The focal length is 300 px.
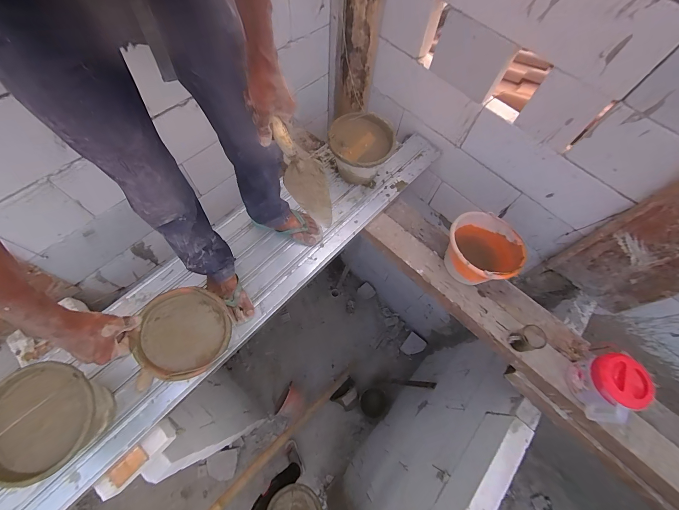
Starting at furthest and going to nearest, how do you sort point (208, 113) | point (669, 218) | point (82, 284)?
1. point (82, 284)
2. point (669, 218)
3. point (208, 113)

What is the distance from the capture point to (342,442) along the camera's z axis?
2.505 m

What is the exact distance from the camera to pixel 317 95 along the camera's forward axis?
141.0 centimetres

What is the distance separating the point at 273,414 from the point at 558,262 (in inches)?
92.60

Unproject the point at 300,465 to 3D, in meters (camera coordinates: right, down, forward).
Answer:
(-0.311, 1.668, 2.377)

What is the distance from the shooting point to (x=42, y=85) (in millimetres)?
394

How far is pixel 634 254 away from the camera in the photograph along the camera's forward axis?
935 mm

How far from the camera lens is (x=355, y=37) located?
1.200 m

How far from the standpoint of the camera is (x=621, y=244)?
0.951m

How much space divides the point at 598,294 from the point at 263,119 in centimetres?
132.8

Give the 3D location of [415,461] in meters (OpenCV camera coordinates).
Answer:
(0.375, 1.020, 1.479)

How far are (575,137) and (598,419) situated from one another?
0.809 metres

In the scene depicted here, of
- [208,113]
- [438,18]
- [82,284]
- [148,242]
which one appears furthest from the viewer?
[148,242]

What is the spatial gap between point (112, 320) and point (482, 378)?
1590 millimetres

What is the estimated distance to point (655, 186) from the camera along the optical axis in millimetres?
809

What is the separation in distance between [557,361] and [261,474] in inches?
89.24

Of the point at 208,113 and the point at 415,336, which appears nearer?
the point at 208,113

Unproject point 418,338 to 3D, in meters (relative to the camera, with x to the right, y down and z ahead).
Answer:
(0.721, 0.763, 2.730)

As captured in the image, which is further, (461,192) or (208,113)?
(461,192)

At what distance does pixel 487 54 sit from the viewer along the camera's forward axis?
3.088 ft

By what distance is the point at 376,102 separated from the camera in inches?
53.42

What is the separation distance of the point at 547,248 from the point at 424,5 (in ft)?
3.215
